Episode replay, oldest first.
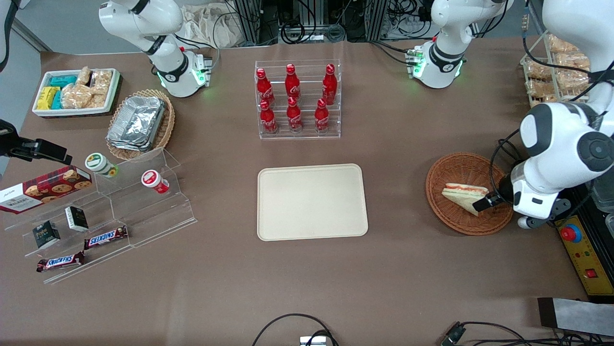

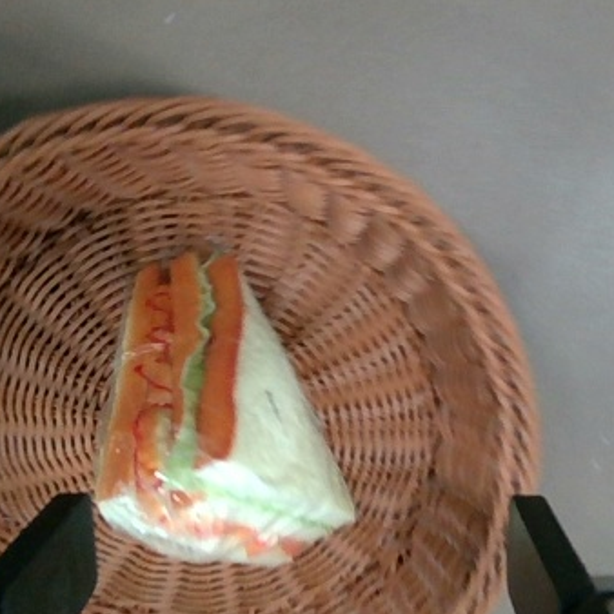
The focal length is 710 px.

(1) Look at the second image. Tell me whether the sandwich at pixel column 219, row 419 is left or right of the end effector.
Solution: left
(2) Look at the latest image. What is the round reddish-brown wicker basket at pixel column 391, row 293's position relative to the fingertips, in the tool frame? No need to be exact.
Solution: right 28 millimetres, up 21 millimetres and forward 160 millimetres
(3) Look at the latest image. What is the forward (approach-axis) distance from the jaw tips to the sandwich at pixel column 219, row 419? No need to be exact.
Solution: roughly 54 millimetres
